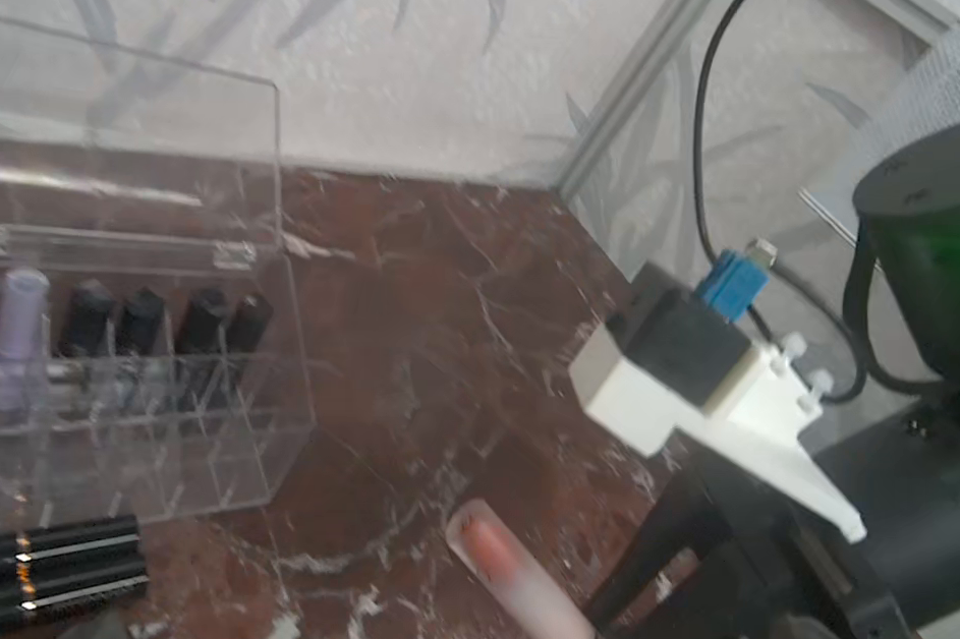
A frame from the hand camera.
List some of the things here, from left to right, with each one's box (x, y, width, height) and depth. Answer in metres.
1. black lipstick tube: [55, 280, 61, 78], 0.338 m
2. black lipstick tube: [112, 289, 54, 126], 0.346 m
3. black lipstick tube: [209, 292, 64, 117], 0.384 m

